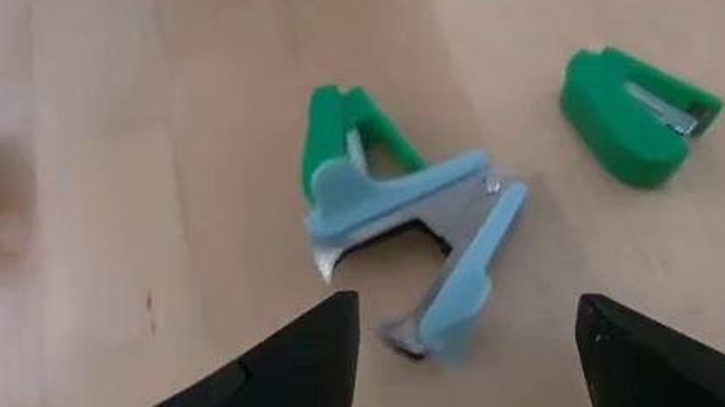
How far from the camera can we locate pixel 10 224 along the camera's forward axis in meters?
0.186

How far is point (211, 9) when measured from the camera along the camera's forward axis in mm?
197

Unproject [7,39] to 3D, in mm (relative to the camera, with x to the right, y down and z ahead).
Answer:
(-128, -59, 216)

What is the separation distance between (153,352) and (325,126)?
7.9cm

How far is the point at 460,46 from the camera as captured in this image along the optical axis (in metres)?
0.168

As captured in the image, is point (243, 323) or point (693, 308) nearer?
point (693, 308)

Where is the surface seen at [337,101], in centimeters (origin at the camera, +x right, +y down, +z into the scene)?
(-0.6, -2.8, 15.3)

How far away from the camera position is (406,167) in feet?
0.507

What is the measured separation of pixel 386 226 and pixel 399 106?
0.155 feet

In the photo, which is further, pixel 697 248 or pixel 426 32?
pixel 426 32

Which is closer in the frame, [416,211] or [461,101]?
[416,211]

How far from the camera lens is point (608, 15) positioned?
0.523 ft

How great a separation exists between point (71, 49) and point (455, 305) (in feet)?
0.550

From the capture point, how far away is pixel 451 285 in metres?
0.124

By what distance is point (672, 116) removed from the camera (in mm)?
130

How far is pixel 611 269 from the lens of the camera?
0.134m

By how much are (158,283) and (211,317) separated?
0.020 m

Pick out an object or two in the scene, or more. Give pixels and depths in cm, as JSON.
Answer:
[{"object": "green staple remover", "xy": [343, 133], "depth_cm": 15.0}, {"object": "small green stapler", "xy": [636, 113], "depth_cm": 13.1}, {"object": "light-blue staple remover", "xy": [465, 283], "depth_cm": 12.4}]
